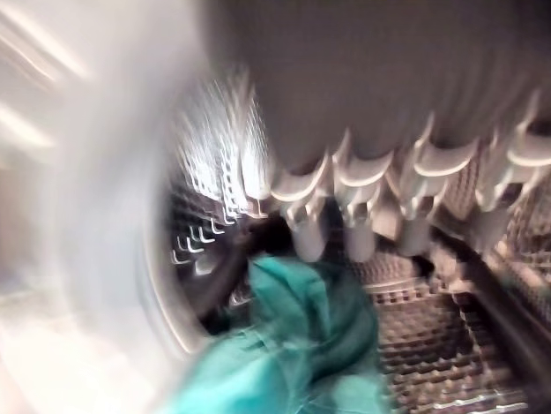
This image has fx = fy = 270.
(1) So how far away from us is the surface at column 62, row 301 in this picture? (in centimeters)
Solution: 17.7 centimeters.
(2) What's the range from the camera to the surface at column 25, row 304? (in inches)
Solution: 6.5 inches.
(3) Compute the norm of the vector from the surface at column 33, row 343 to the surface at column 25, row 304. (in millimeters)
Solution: 31 millimeters.
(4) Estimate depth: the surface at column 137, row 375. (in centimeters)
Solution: 19.1 centimeters.
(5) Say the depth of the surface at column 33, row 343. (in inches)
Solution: 6.8 inches.
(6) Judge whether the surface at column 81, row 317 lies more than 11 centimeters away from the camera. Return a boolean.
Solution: True
